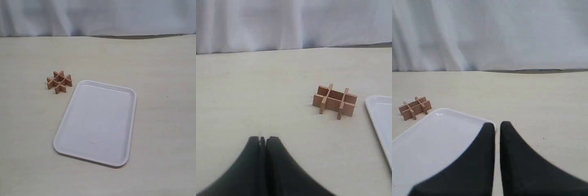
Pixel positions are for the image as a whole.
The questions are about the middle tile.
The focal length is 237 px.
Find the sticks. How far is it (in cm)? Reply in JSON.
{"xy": [333, 104], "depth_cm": 44.3}
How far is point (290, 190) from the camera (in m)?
0.069
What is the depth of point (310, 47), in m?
0.682
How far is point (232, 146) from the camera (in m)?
0.363
